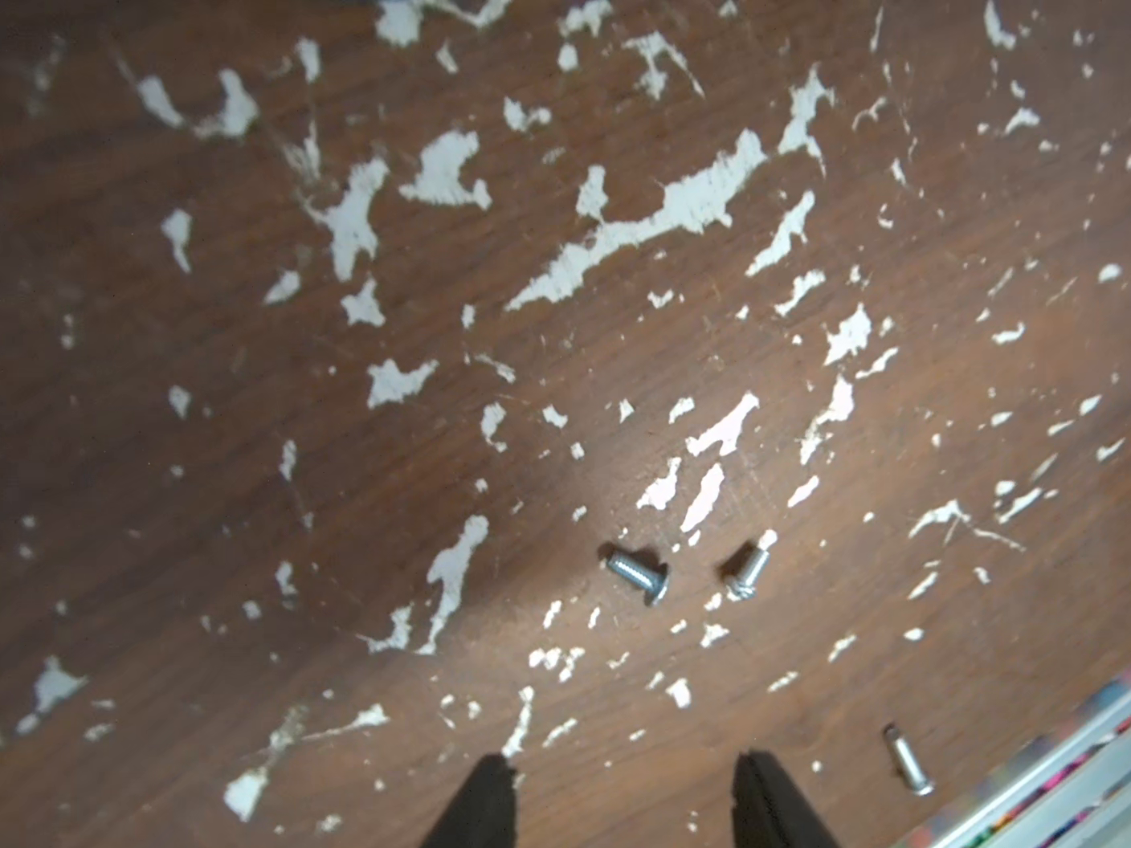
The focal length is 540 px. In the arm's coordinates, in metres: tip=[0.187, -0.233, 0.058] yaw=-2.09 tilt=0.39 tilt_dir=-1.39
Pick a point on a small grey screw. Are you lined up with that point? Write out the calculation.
Small grey screw: pixel (650, 580)
Where the gripper would land: (561, 643)
Error right in the image ≈ 0.022 m
Error up in the image ≈ 0.016 m
Image right, in the arm's axes = (cos(yaw), sin(yaw)) = (cos(-2.09), sin(-2.09)) = (-0.496, -0.868)
Image up, in the arm's axes = (-sin(yaw), cos(yaw)) = (0.868, -0.496)
Move = error right × image right + error up × image up = 0.022 × (-0.496, -0.868) + 0.016 × (0.868, -0.496) = (0.003, -0.027) m
Goal = tip + move = (0.187, -0.233) + (0.003, -0.027) = (0.190, -0.260) m
Distance to move = √(0.003² + (-0.027)²) = 0.027 m
Lined up (within 0.02 m)? 0.027 ≥ 0.02, so no
